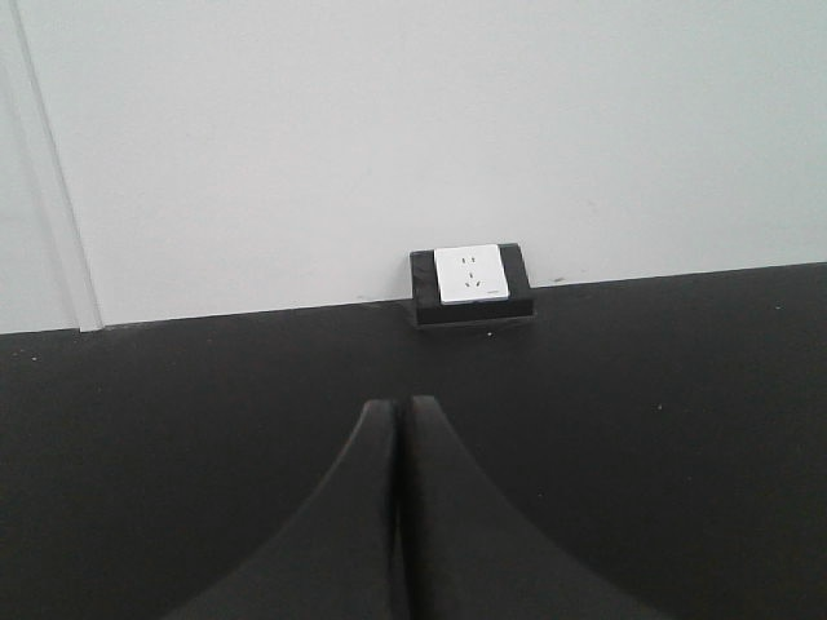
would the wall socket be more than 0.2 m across no
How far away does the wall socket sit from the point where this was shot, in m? 0.809
